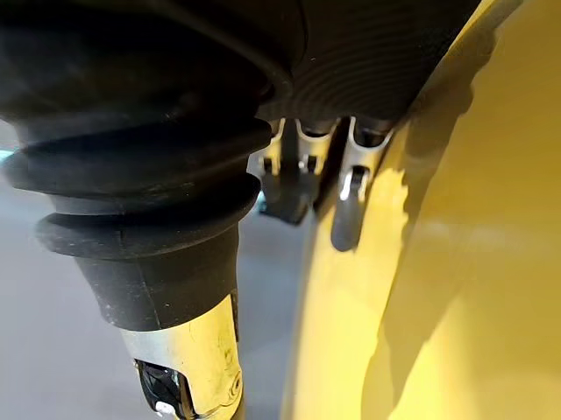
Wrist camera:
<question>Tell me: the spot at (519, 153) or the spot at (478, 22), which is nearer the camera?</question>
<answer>the spot at (519, 153)</answer>
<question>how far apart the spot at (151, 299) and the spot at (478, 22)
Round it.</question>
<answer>4 inches</answer>
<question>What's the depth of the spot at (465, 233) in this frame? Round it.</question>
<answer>2 inches</answer>
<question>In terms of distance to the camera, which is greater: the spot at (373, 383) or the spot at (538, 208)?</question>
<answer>the spot at (373, 383)</answer>
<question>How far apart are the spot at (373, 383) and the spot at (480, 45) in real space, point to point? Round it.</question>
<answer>4 inches</answer>
